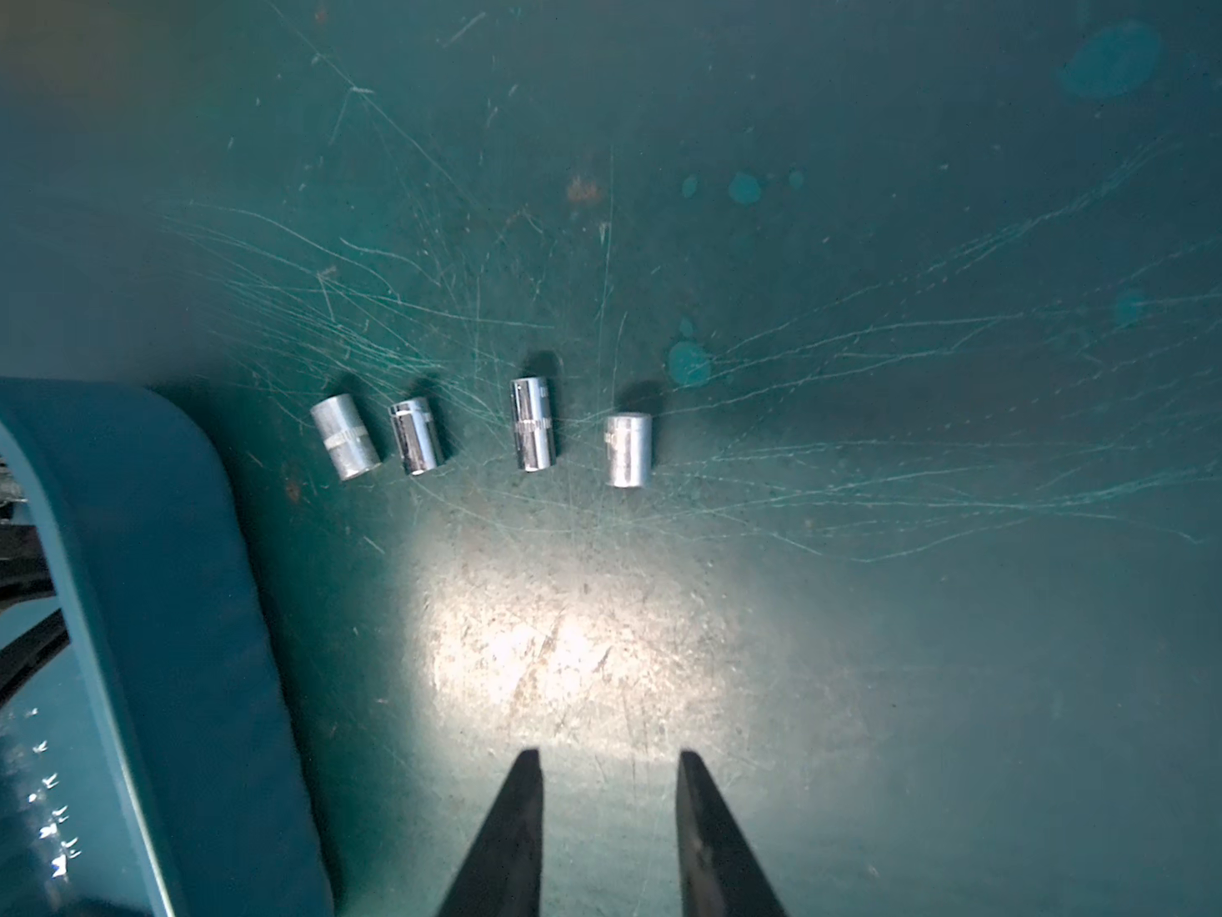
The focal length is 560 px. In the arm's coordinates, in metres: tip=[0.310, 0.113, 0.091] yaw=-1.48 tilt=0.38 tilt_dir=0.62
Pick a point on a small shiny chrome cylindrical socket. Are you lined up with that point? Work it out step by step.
Small shiny chrome cylindrical socket: pixel (343, 432)
Where the gripper would land: (646, 625)
Offset right in the picture ≈ -0.092 m
Offset up in the picture ≈ 0.055 m
Picture right, in the arm's axes = (cos(yaw), sin(yaw)) = (cos(-1.48), sin(-1.48)) = (0.091, -0.996)
Picture up, in the arm's axes = (-sin(yaw), cos(yaw)) = (0.996, 0.091)
Move = offset right × picture right + offset up × picture up = -0.092 × (0.091, -0.996) + 0.055 × (0.996, 0.091) = (0.046, 0.097) m
Goal = tip + move = (0.310, 0.113) + (0.046, 0.097) = (0.356, 0.210) m
Distance to move = √(0.046² + 0.097²) = 0.107 m
Lined up (within 0.02 m)? 0.107 ≥ 0.02, so no
